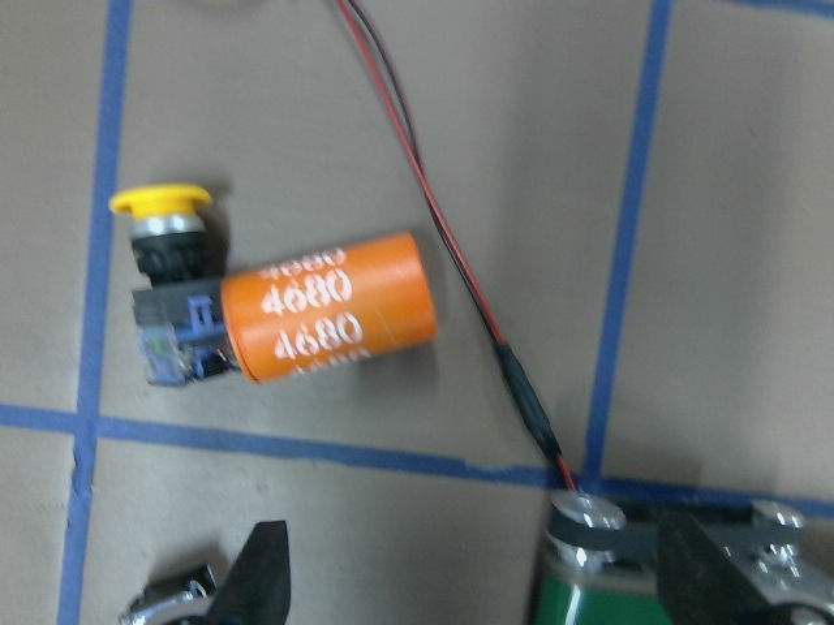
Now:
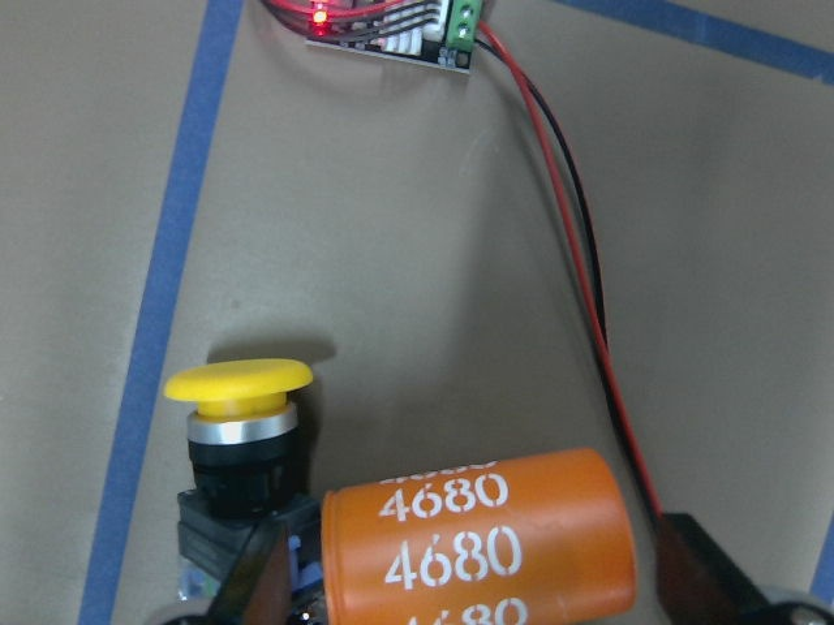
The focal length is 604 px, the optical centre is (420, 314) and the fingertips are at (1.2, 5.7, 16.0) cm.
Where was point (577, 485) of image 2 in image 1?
[395, 255]
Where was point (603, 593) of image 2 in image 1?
[415, 318]
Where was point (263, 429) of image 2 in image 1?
[177, 225]
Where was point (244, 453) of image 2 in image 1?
[166, 241]
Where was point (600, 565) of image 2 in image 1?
[409, 301]
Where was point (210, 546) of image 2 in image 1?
[151, 305]
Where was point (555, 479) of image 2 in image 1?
[381, 254]
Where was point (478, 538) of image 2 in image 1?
[326, 292]
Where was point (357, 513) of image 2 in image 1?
[247, 283]
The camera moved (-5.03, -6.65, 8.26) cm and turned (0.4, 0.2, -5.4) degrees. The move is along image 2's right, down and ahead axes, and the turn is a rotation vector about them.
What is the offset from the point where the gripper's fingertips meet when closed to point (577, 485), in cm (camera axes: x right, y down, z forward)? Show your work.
In image 1: (395, 255)
Lens distortion: small
Without the rotation = (395, 255) rotated by (-0.4, -0.2, 5.4) degrees = (398, 257)
Parallax in y = 257 − 485 = -228 px
Pixels from centre = 257 − 314 = -57 px
Depth = (focal length × move down − pixels from centre × move ahead) ÷ parallax = (604 × (-6.65) − (-57) × 8.26) ÷ (-228) = (-4016.6 − (-470.82)) ÷ (-228) = -3545.78 ÷ (-228) = 15.6 cm
Right of the camera = (x − centre x) × depth ÷ focal length = (577 − 420) × 15.6 ÷ 604 = 4.1 cm
Down from the camera = (y − centre y) × depth ÷ focal length = (485 − 314) × 15.6 ÷ 604 = 4.4 cm
Offset = (right, down, depth) − fingertips = (4.1, 4.4, 15.6) − (1.2, 5.7, 16.0) = (2.9, -1.3, -0.4) cm
Is that point where the fingertips would close? maybe
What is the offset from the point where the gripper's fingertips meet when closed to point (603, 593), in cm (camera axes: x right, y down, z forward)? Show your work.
In image 1: (415, 318)
Lens distortion: small
Without the rotation = (415, 318) rotated by (-0.4, -0.2, 5.4) degrees = (412, 322)
Parallax in y = 322 − 593 = -271 px
Pixels from centre = 322 − 314 = 8 px
Depth = (focal length × move down − pixels from centre × move ahead) ÷ parallax = (604 × (-6.65) − 8 × 8.26) ÷ (-271) = (-4016.6 − 66.08) ÷ (-271) = -4082.68 ÷ (-271) = 15.1 cm
Right of the camera = (x − centre x) × depth ÷ focal length = (603 − 420) × 15.1 ÷ 604 = 4.6 cm
Down from the camera = (y − centre y) × depth ÷ focal length = (593 − 314) × 15.1 ÷ 604 = 7.0 cm
Offset = (right, down, depth) − fingertips = (4.6, 7.0, 15.1) − (1.2, 5.7, 16.0) = (3.4, 1.3, -0.9) cm
Is that point where the fingertips would close? maybe
